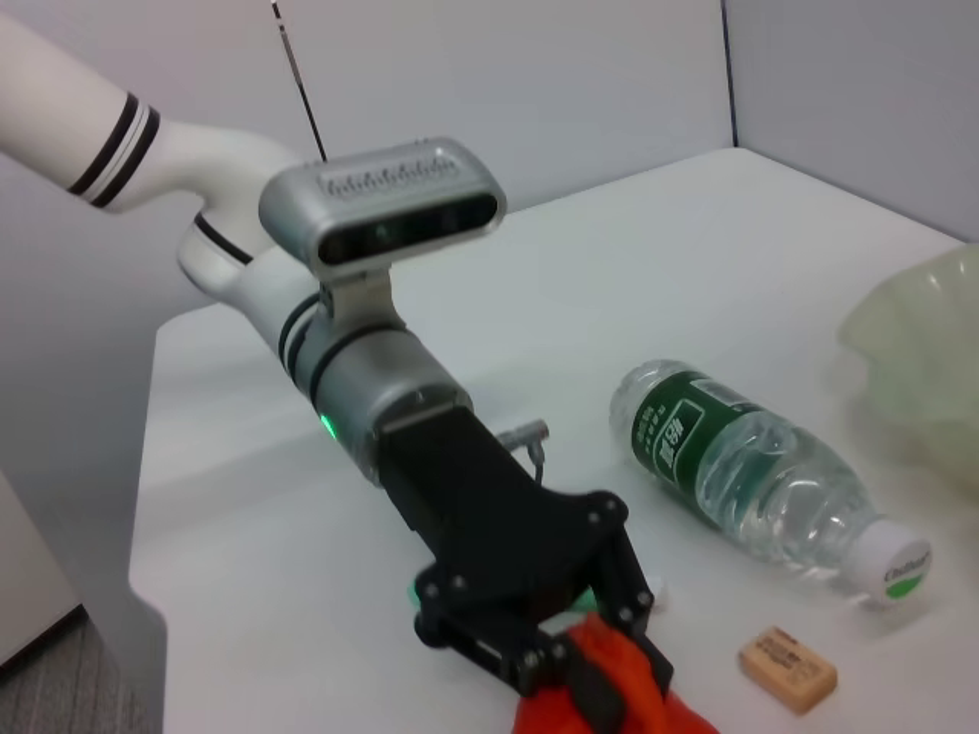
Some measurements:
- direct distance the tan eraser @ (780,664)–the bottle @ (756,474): 8cm
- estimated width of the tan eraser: 2cm
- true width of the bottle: 6cm
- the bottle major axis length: 18cm
